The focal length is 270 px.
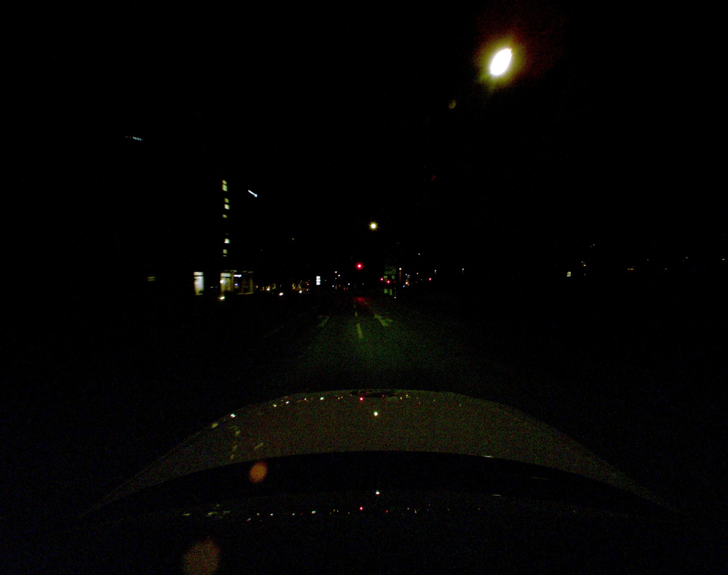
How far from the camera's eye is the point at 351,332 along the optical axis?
9042 millimetres

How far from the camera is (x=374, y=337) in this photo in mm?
8041

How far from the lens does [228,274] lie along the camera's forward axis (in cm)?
4665

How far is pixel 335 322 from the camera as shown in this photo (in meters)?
11.6

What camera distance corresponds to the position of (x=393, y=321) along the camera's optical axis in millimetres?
11786

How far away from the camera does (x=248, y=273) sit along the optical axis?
52.2m

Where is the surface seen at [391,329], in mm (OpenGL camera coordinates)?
(805, -1505, -9596)

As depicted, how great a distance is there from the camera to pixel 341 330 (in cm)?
946

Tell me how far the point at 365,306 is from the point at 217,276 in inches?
1295

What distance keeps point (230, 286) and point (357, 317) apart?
40.3 meters

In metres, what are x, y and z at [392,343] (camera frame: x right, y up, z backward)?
(0.61, -1.50, -7.21)

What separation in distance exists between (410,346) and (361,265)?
169 ft

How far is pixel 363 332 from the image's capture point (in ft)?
29.1

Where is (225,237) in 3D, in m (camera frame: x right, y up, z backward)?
(-8.99, 3.00, -17.05)

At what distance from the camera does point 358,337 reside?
8053 millimetres
